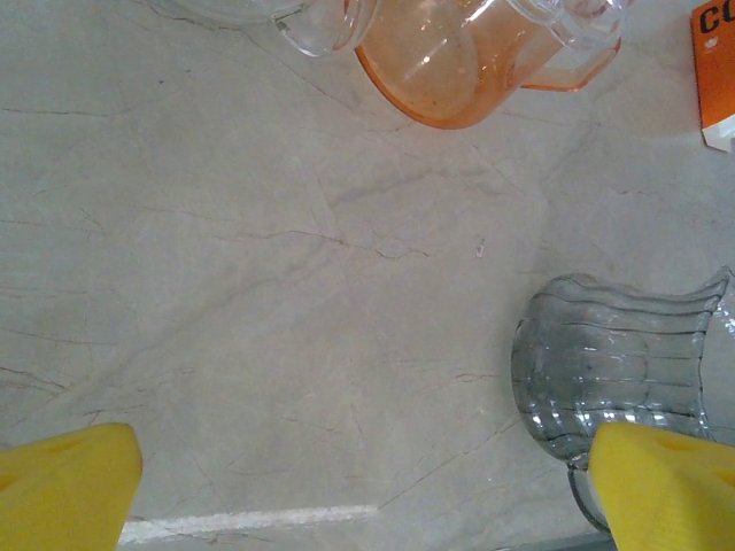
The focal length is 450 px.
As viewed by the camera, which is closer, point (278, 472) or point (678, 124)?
point (278, 472)

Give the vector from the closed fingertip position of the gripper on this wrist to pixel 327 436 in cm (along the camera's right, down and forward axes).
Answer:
(-1.5, 3.6, 10.7)

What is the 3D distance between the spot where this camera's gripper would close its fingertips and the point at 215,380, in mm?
103

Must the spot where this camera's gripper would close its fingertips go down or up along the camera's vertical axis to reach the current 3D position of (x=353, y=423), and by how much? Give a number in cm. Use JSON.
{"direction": "down", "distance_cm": 3.2}

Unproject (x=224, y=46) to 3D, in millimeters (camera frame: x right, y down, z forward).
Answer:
(-58, -99, 192)

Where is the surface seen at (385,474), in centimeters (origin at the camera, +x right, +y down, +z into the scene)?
(1.2, 9.4, 21.3)

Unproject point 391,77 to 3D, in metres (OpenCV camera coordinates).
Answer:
(0.016, -0.103, 0.233)

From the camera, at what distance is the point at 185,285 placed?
0.576ft

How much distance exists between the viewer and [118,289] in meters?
0.164

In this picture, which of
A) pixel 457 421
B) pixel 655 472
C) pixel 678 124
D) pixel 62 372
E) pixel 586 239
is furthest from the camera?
pixel 678 124

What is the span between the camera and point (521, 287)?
0.270 m

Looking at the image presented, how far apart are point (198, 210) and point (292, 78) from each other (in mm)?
77

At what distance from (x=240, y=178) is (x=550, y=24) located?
0.132 m

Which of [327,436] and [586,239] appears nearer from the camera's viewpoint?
[327,436]

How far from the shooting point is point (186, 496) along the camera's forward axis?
0.169 metres

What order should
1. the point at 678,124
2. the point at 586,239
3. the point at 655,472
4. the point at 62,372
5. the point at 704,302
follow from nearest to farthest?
the point at 655,472
the point at 62,372
the point at 704,302
the point at 586,239
the point at 678,124

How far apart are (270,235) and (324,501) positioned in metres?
0.118

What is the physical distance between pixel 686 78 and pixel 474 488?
40.6 centimetres

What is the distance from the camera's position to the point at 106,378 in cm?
15.9

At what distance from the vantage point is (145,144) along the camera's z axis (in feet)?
0.567

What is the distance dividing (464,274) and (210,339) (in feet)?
0.453

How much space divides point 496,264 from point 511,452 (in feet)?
0.353

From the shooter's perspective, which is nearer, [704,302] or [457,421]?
[704,302]

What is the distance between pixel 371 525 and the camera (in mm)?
206

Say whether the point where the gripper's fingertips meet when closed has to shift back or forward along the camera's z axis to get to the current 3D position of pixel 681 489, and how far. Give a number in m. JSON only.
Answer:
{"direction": "back", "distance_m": 0.025}

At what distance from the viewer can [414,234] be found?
23.4cm

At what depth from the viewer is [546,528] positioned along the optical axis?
0.263 metres
